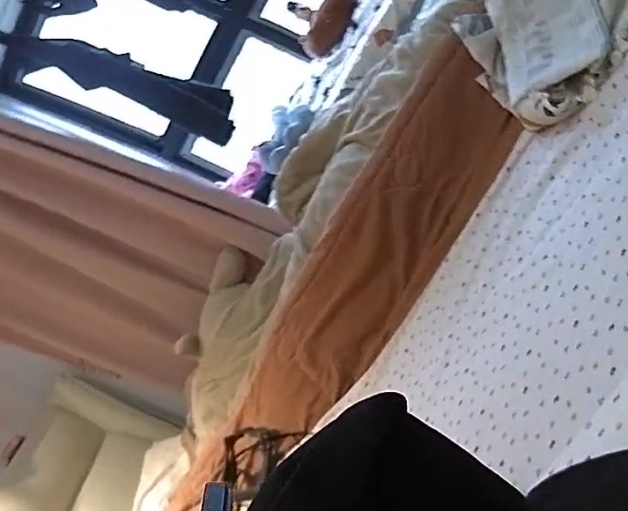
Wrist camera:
viewer distance to the spot at (520, 296) = 57.8 centimeters
depth at the spot at (107, 381) = 192.7 centimeters
nearer to lens (the spot at (593, 92) / the spot at (334, 255)) = the spot at (593, 92)
range to the spot at (396, 52) = 99.7 centimeters
depth at the spot at (379, 196) = 91.8 centimeters
the spot at (350, 179) depth = 98.3 centimeters
measured distance the spot at (396, 52) to the spot at (334, 255) = 42.2 centimeters
